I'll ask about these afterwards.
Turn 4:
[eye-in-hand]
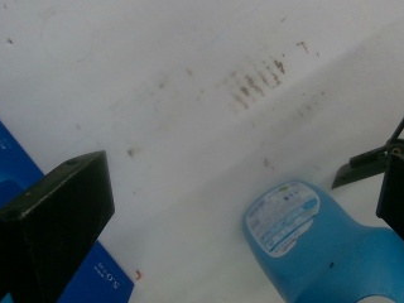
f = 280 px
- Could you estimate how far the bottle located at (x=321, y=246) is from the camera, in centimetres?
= 16.7
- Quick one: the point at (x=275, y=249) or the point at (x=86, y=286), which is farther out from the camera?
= point at (x=86, y=286)
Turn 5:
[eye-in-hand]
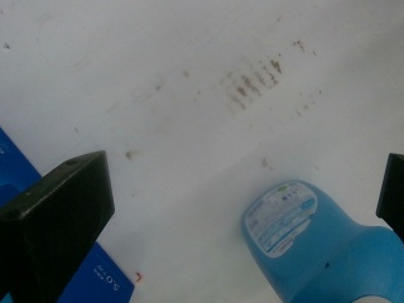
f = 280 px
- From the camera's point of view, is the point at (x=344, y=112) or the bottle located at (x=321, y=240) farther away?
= point at (x=344, y=112)
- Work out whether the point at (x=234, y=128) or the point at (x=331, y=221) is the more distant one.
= point at (x=234, y=128)
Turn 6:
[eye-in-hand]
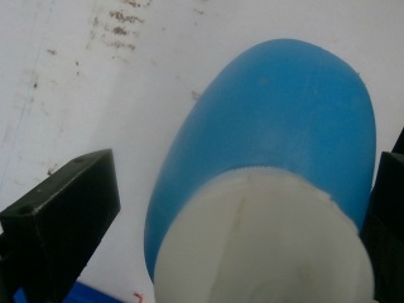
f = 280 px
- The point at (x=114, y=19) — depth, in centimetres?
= 22.4
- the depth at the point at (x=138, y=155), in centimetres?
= 23.5
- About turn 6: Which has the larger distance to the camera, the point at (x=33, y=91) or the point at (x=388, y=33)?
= point at (x=33, y=91)
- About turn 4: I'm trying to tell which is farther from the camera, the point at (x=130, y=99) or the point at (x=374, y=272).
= point at (x=130, y=99)
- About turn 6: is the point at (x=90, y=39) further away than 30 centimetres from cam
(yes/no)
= no
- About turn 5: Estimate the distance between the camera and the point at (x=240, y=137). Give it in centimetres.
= 29.1
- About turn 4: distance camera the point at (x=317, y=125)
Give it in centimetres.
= 29.4
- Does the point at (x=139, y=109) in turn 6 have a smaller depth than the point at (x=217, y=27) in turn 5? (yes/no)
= yes
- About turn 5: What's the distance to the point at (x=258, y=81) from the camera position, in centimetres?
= 28.6
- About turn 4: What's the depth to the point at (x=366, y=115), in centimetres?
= 29.5
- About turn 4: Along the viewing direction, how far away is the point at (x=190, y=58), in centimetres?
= 28.1
